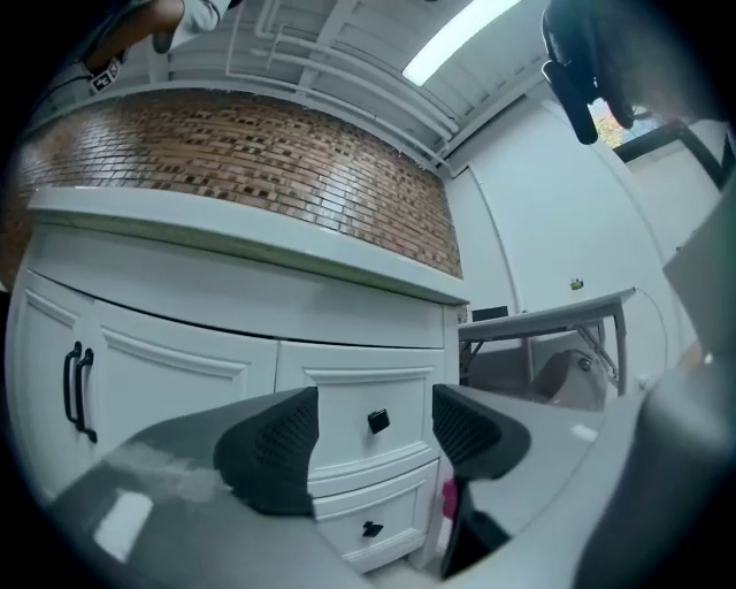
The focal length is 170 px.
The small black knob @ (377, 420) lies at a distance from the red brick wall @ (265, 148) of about 1.321 m.
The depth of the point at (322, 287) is 0.238 m.
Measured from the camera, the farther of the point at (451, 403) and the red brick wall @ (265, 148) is the red brick wall @ (265, 148).
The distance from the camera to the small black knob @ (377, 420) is 0.217 m.
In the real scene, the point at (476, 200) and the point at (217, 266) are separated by 1.761 m, point to point.
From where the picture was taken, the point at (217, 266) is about 0.174 m away.
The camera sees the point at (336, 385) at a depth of 0.214 m.
